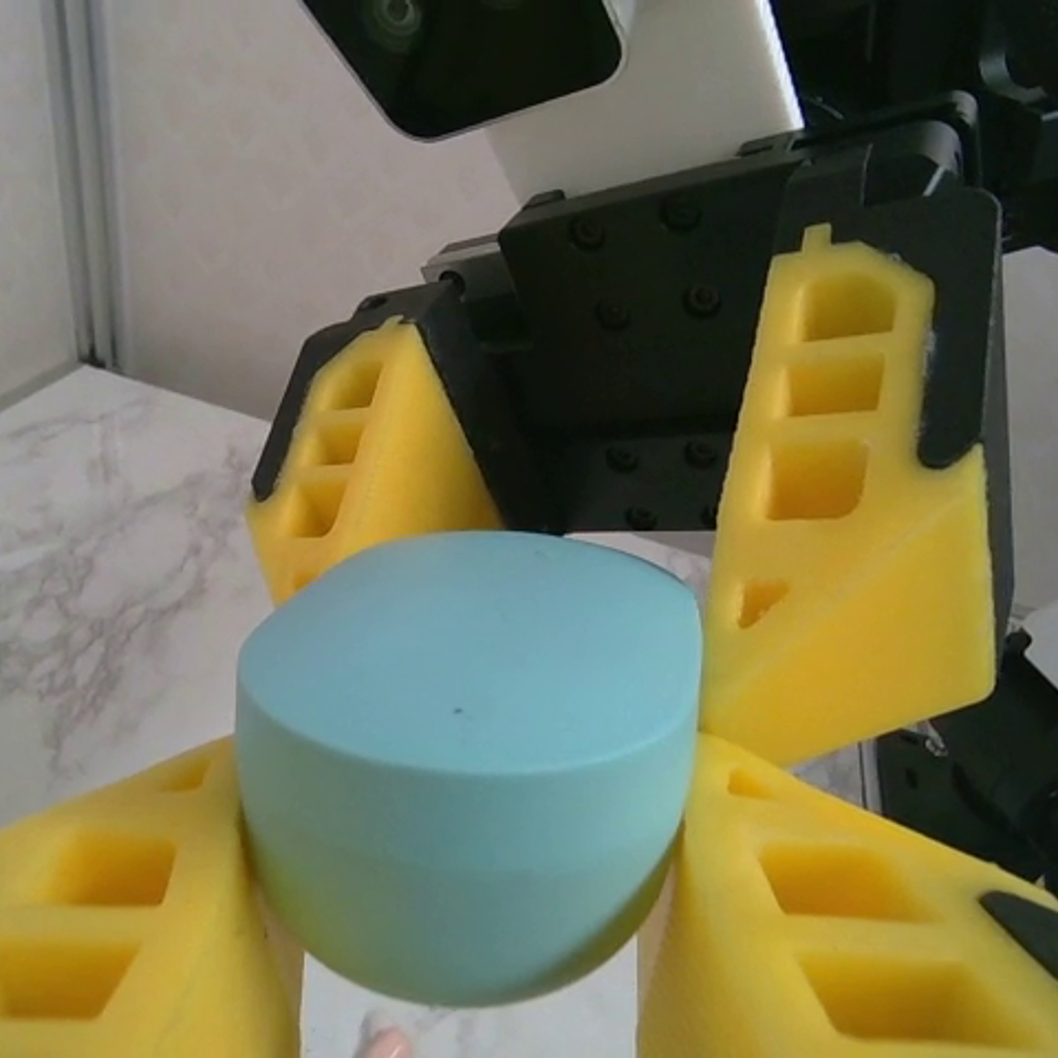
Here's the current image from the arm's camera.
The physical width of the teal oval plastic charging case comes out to 0.037 m.
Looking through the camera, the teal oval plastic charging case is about 0.065 m away.
